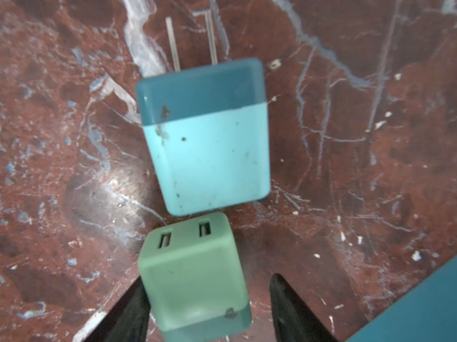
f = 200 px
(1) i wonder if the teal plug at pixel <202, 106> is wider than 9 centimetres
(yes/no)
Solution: No.
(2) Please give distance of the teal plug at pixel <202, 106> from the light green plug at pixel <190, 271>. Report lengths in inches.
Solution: Somewhere around 2.3 inches.
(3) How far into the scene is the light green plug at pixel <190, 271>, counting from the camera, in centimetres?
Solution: Close to 7.7 centimetres.
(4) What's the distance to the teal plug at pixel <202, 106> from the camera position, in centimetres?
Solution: 6.1 centimetres from the camera.
